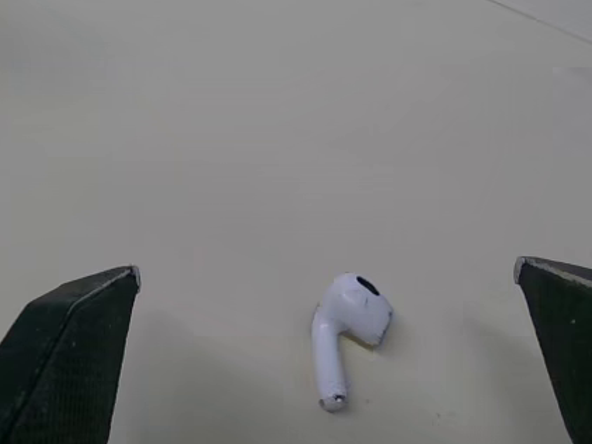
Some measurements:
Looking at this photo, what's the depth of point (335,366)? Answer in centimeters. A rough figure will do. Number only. 12
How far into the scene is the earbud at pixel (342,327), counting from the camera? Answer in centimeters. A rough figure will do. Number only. 13
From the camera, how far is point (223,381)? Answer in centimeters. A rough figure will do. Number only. 12
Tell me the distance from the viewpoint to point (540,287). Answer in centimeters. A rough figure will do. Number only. 10
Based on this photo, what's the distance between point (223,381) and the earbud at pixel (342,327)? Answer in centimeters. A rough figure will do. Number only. 3
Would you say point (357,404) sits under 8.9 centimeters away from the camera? no
